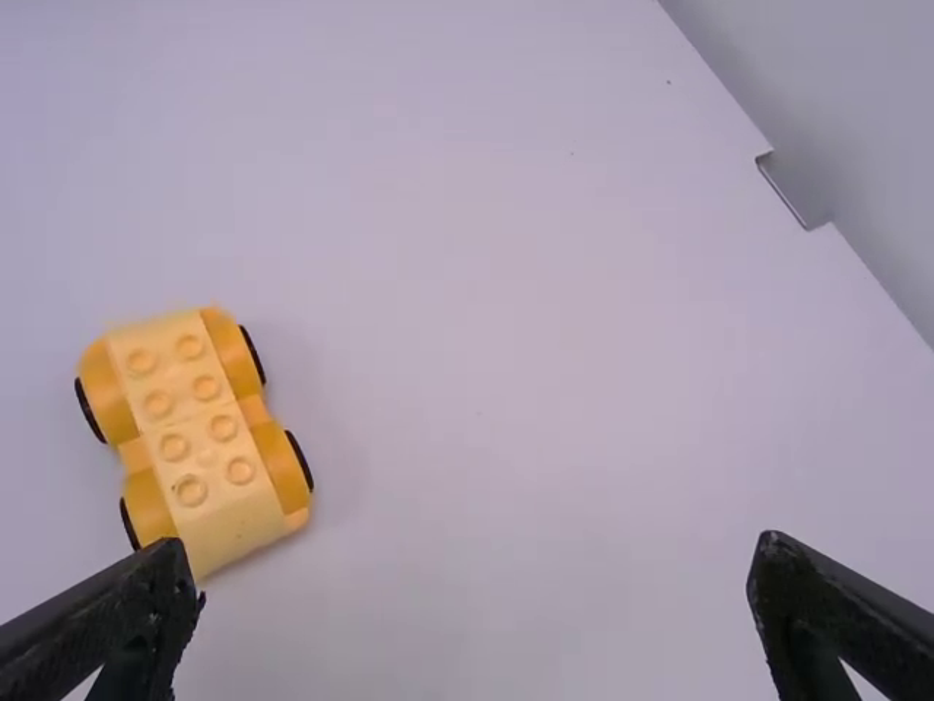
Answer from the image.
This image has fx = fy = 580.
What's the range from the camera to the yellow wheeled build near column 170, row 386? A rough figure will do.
roughly 19 cm
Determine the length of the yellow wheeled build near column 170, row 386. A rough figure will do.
roughly 9 cm
